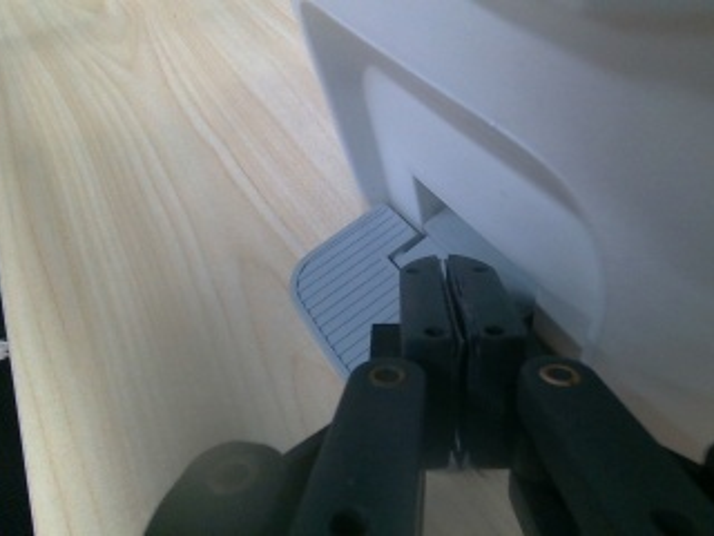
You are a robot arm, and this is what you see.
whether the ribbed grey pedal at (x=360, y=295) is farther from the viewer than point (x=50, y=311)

No.

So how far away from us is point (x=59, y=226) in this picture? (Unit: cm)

It's 18.2cm away.

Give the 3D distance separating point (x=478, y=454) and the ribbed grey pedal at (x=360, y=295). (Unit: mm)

Roughly 50mm in a straight line.

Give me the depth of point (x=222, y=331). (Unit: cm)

Point (x=222, y=331) sits about 14.3cm away.

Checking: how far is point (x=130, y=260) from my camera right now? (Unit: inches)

6.5in from the camera.

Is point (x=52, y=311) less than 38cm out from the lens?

Yes.

